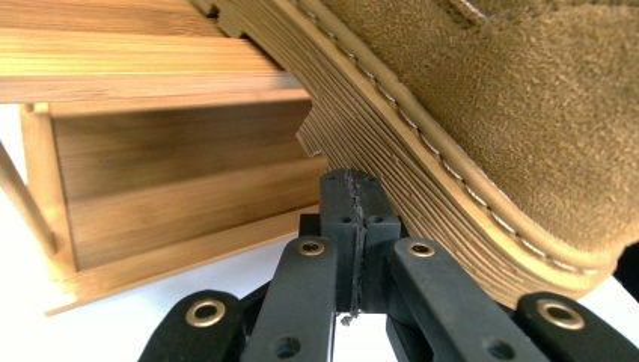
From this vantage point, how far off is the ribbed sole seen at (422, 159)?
Roughly 9.0 centimetres.
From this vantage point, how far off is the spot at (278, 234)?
Roughly 29.5 centimetres.
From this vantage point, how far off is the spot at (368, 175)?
Roughly 11.0 centimetres.
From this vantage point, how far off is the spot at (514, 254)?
Roughly 8.1 centimetres.
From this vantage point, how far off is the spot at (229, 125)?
Roughly 35.3 centimetres.
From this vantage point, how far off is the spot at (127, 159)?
Roughly 28.6 centimetres.
